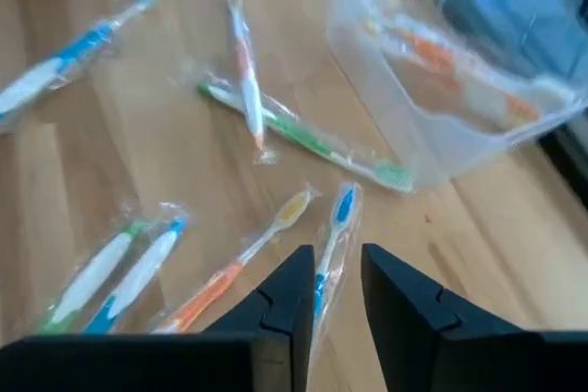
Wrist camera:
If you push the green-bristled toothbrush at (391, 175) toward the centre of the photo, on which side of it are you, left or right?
right
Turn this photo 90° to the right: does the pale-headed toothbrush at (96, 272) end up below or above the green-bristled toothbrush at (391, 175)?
above
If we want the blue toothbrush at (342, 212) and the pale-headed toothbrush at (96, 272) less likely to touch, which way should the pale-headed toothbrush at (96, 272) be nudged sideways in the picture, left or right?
left
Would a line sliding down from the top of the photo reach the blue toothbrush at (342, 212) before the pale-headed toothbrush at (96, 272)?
yes
